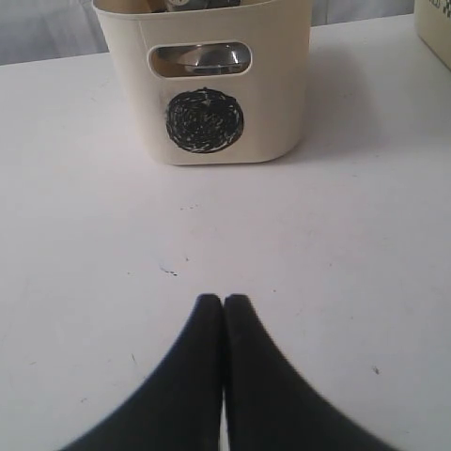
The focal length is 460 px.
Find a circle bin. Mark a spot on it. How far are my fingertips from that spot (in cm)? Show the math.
Where the fingertips would meet: at (222, 328), depth ~ 12.0 cm
Circle bin: at (212, 79), depth ~ 36.3 cm
Forward = object depth - fingertip depth = 36.3 - 12.0 = 24.3 cm
Right of the fingertips ~ -0.4 cm
Down from the fingertips ~ -13.0 cm
Distance = sqrt(forward**2 + right**2 + down**2) = sqrt(24.3**2 + (-0.4)**2 + (-13.0)**2) = 27.6 cm
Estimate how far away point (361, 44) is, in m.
0.608
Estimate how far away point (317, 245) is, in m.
0.336
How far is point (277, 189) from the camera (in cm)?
39.4
